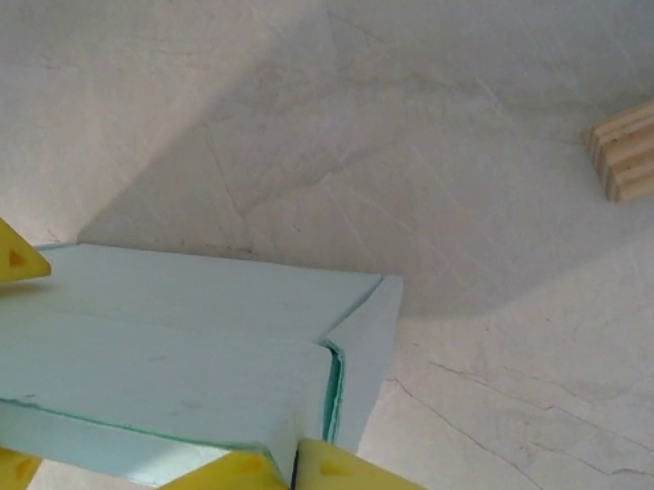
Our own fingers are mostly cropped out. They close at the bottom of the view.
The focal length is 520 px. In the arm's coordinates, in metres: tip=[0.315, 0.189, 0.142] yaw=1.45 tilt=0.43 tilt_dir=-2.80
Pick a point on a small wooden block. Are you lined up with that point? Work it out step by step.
Small wooden block: at (650, 147)
Going straight down, the gripper lands at: (310, 424)
Error right in the image ≈ 0.103 m
Error up in the image ≈ 0.070 m
Image right, in the arm's axes = (cos(yaw), sin(yaw)) = (cos(1.45), sin(1.45)) = (0.121, 0.993)
Image up, in the arm's axes = (-sin(yaw), cos(yaw)) = (-0.993, 0.121)
Move = error right × image right + error up × image up = 0.103 × (0.121, 0.993) + 0.070 × (-0.993, 0.121) = (-0.057, 0.111) m
New position = tip + move = (0.315, 0.189) + (-0.057, 0.111) = (0.258, 0.300) m
Distance to move = √((-0.057)² + 0.111²) = 0.125 m
Lined up (within 0.02 m)? 0.125 ≥ 0.02, so no
